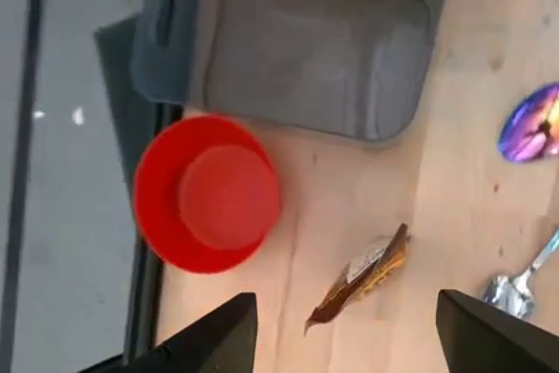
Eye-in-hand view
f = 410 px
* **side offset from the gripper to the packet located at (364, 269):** 3.3 cm right.
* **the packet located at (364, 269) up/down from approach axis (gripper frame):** 7.8 cm down.
